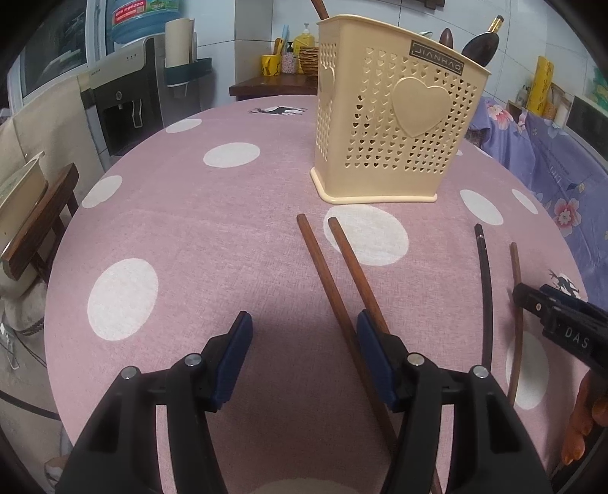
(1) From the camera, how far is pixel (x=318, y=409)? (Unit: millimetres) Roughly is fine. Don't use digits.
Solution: Ninety-eight millimetres.
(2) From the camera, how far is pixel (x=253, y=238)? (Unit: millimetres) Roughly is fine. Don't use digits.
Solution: One hundred sixty-seven millimetres.
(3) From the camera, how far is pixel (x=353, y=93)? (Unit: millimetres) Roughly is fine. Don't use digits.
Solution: One hundred twenty-three millimetres.
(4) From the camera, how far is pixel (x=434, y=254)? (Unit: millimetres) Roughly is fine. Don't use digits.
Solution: One hundred sixty-nine millimetres.
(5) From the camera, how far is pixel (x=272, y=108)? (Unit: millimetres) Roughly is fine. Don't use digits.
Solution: Three hundred eighty-eight millimetres.
